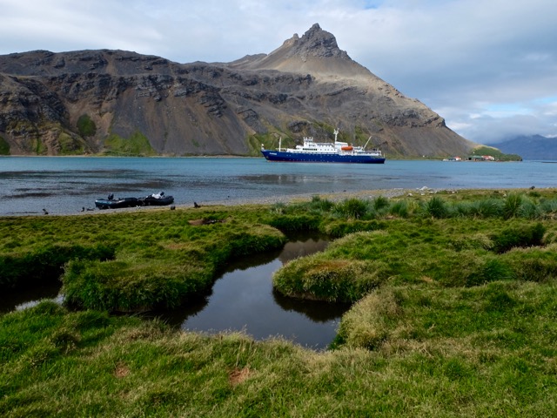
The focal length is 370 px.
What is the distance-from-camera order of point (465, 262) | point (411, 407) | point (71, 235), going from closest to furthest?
1. point (411, 407)
2. point (465, 262)
3. point (71, 235)

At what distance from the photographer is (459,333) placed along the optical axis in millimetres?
10922

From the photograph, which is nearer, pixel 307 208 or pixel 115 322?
pixel 115 322

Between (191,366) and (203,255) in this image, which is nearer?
(191,366)

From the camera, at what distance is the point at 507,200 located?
31.9 metres

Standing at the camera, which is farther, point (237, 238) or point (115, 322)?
point (237, 238)

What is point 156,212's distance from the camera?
41.8 meters

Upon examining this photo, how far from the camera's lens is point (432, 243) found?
21.6m

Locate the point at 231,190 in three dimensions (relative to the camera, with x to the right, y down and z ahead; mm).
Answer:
(-9443, -3795, 75875)

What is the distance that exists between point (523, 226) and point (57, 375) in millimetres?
26588

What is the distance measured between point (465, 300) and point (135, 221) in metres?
27.8

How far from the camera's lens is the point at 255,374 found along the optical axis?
8.91 metres

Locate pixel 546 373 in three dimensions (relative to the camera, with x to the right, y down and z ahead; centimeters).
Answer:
(598, 366, 834)

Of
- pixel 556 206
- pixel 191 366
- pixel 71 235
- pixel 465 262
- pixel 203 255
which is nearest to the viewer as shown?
pixel 191 366

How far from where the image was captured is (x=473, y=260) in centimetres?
1741

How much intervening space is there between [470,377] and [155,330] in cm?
889

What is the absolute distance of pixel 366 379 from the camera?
8.40 m

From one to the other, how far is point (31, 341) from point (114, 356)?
2.56m

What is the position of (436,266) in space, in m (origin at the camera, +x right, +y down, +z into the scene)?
(7.38, 2.66, 17.47)

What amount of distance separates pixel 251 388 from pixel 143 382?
8.20 feet

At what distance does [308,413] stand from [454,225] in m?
23.3

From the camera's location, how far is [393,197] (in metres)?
56.2

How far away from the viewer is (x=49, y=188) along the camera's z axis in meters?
74.7
